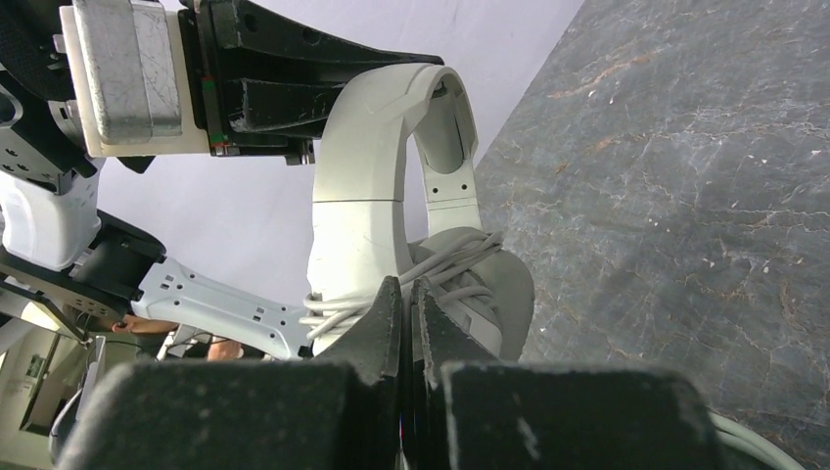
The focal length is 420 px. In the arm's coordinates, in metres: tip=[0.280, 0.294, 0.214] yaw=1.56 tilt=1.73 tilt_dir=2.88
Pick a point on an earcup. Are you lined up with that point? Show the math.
Earcup: at (502, 271)
Spot straight below the gripper: (743, 455)
Offset right in the picture ≈ -0.025 m
Offset up in the picture ≈ 0.094 m
Picture right, in the arm's axes = (cos(yaw), sin(yaw)) = (cos(1.56), sin(1.56)) = (0.011, 1.000)
Picture up, in the arm's axes = (-sin(yaw), cos(yaw)) = (-1.000, 0.011)
Move = offset right × picture right + offset up × picture up = -0.025 × (0.011, 1.000) + 0.094 × (-1.000, 0.011) = (-0.094, -0.024) m
Goal = tip + move = (0.280, 0.294) + (-0.094, -0.024) = (0.186, 0.270) m
Distance to move = √((-0.094)² + (-0.024)²) = 0.097 m
Lined up (within 0.02 m)? 0.097 ≥ 0.02, so no
